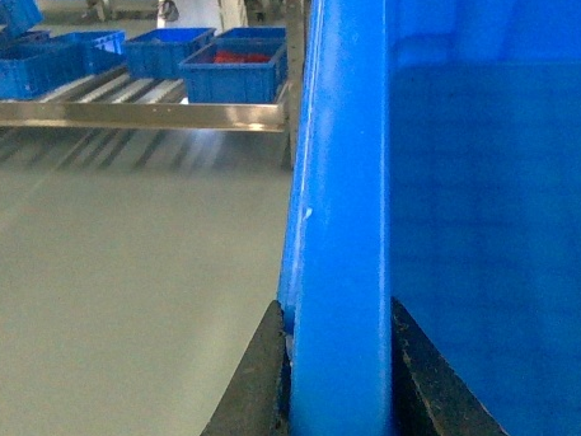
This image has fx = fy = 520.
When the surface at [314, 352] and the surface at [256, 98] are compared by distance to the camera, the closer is the surface at [314, 352].
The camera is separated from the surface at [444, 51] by 30 cm.
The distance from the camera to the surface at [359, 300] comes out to 8 cm.
